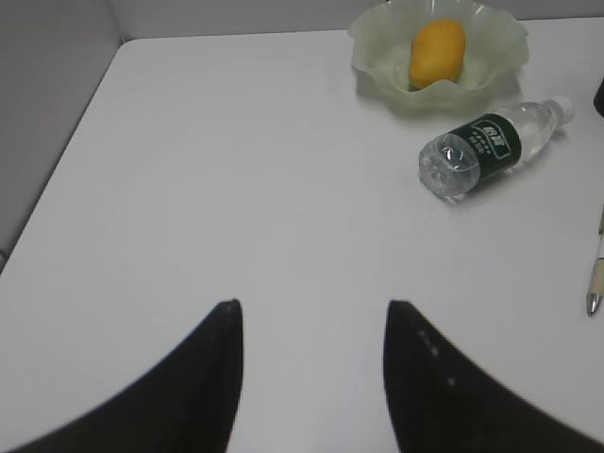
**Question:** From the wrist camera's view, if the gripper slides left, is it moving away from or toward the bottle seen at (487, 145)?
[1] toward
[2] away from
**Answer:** 2

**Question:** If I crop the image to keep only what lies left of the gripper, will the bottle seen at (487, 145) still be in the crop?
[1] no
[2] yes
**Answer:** 1

